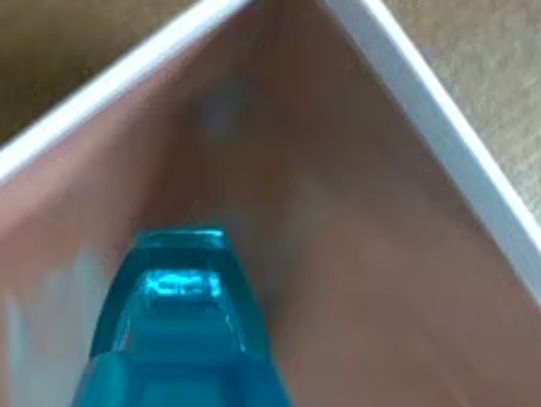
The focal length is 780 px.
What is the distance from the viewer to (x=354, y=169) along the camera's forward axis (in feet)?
0.66

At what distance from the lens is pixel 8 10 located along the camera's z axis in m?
0.19

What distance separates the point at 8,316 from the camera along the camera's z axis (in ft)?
0.62

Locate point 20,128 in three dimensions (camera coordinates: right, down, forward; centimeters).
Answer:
(-6.2, -1.8, 19.2)

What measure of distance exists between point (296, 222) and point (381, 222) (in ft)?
0.07

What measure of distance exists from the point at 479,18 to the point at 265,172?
0.223 ft

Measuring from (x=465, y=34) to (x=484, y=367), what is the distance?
85mm

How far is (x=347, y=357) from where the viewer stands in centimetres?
20.2

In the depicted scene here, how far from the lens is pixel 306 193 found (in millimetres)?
201

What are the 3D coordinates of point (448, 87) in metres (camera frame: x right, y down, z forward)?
(0.045, -0.029, 0.210)

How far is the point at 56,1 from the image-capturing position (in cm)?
19.5

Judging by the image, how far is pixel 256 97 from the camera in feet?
0.65

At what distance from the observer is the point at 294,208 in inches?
7.89

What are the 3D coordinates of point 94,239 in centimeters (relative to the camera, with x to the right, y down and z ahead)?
(-4.4, 0.9, 19.3)

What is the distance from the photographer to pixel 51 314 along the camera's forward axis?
0.627 ft

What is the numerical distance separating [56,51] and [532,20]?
0.399 feet
